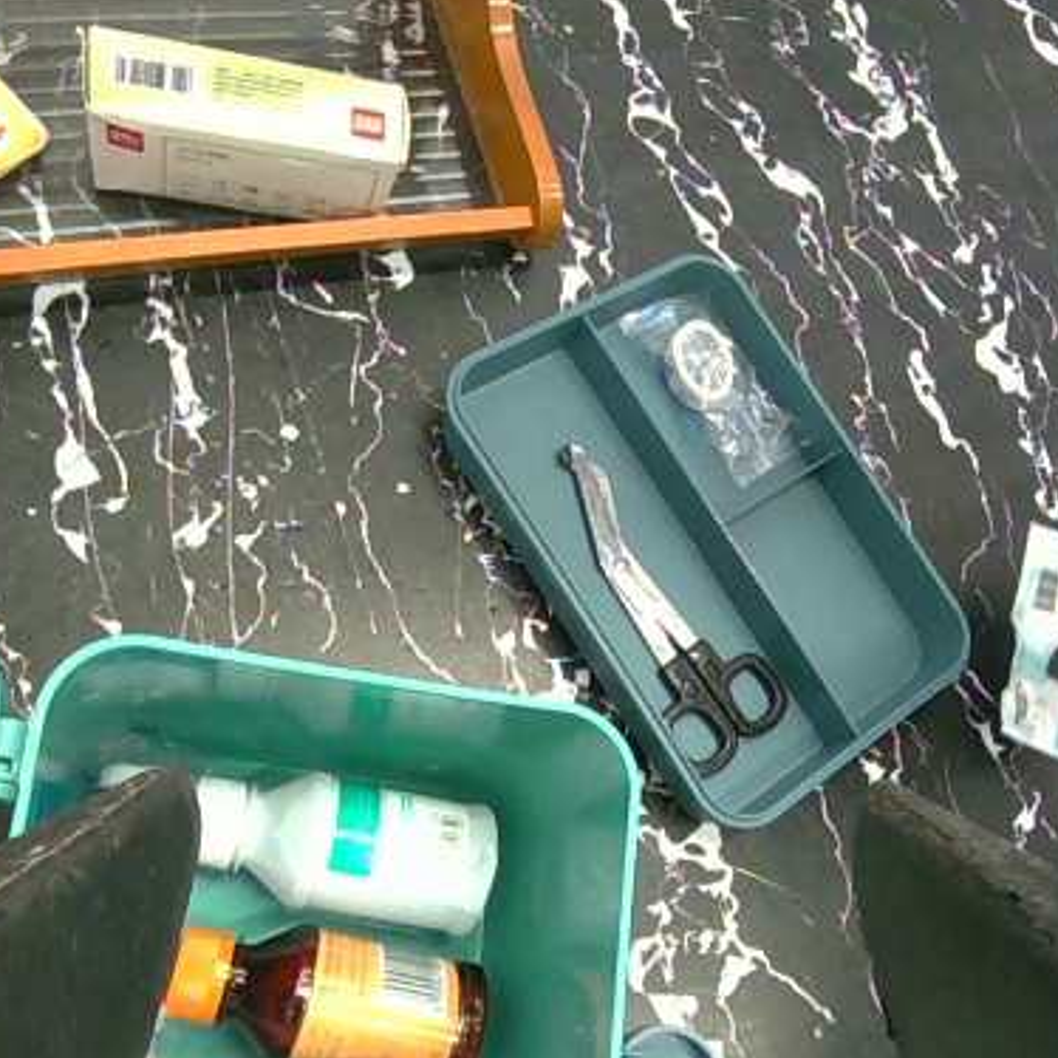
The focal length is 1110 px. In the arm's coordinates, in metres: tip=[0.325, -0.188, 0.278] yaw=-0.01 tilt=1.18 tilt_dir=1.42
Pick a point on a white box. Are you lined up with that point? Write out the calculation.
White box: at (190, 120)
Spot straight below the gripper: (291, 910)
Error right in the picture ≈ -0.058 m
Error up in the picture ≈ 0.266 m
Picture right, in the arm's axes = (cos(yaw), sin(yaw)) = (cos(-0.01), sin(-0.01)) = (1.000, -0.010)
Picture up, in the arm's axes = (-sin(yaw), cos(yaw)) = (0.010, 1.000)
Move = error right · picture right + error up · picture up = -0.058 · (1.000, -0.010) + 0.266 · (0.010, 1.000) = (-0.055, 0.267) m
Target = tip + move = (0.325, -0.188) + (-0.055, 0.267) = (0.270, 0.079) m
Distance to move = √((-0.055)² + 0.267²) = 0.273 m
Lined up (within 0.02 m)? 0.273 ≥ 0.02, so no
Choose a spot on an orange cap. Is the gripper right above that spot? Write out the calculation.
Orange cap: at (202, 966)
Spot straight below the gripper: (291, 910)
Error right in the picture ≈ -0.026 m
Error up in the picture ≈ -0.018 m
Picture right, in the arm's axes = (cos(yaw), sin(yaw)) = (cos(-0.01), sin(-0.01)) = (1.000, -0.010)
Picture up, in the arm's axes = (-sin(yaw), cos(yaw)) = (0.010, 1.000)
Move = error right · picture right + error up · picture up = -0.026 · (1.000, -0.010) + (-0.018) · (0.010, 1.000) = (-0.026, -0.018) m
Target = tip + move = (0.325, -0.188) + (-0.026, -0.018) = (0.299, -0.206) m
Distance to move = √((-0.026)² + (-0.018)²) = 0.032 m
Lined up (within 0.02 m)? 0.032 ≥ 0.02, so no
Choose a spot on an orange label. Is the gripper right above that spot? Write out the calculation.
Orange label: at (386, 1002)
Spot straight below the gripper: (291, 910)
Error right in the picture ≈ 0.029 m
Error up in the picture ≈ -0.028 m
Picture right, in the arm's axes = (cos(yaw), sin(yaw)) = (cos(-0.01), sin(-0.01)) = (1.000, -0.010)
Picture up, in the arm's axes = (-sin(yaw), cos(yaw)) = (0.010, 1.000)
Move = error right · picture right + error up · picture up = 0.029 · (1.000, -0.010) + (-0.028) · (0.010, 1.000) = (0.029, -0.028) m
Target = tip + move = (0.325, -0.188) + (0.029, -0.028) = (0.354, -0.216) m
Distance to move = √(0.029² + (-0.028)²) = 0.040 m
Lined up (within 0.02 m)? 0.040 ≥ 0.02, so no
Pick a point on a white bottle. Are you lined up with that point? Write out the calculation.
White bottle: at (346, 847)
Spot straight below the gripper: (291, 910)
Error right in the picture ≈ 0.015 m
Error up in the picture ≈ 0.019 m
Picture right, in the arm's axes = (cos(yaw), sin(yaw)) = (cos(-0.01), sin(-0.01)) = (1.000, -0.010)
Picture up, in the arm's axes = (-sin(yaw), cos(yaw)) = (0.010, 1.000)
Move = error right · picture right + error up · picture up = 0.015 · (1.000, -0.010) + 0.019 · (0.010, 1.000) = (0.015, 0.019) m
Target = tip + move = (0.325, -0.188) + (0.015, 0.019) = (0.340, -0.169) m
Distance to move = √(0.015² + 0.019²) = 0.024 m
Lined up (within 0.02 m)? 0.024 ≥ 0.02, so no
